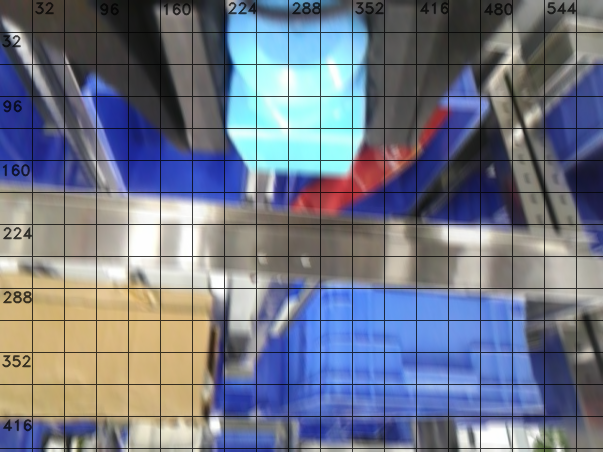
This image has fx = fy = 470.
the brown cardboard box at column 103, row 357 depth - 65 cm.
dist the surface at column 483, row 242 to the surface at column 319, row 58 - 64 cm.
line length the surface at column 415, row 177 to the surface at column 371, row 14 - 114 cm.
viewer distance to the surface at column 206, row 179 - 124 cm.
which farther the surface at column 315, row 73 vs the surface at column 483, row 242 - The surface at column 483, row 242.
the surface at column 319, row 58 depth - 8 cm.
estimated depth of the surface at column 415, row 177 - 118 cm.
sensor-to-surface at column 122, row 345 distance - 66 cm.
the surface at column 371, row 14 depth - 8 cm.
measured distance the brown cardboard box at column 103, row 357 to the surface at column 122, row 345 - 3 cm.
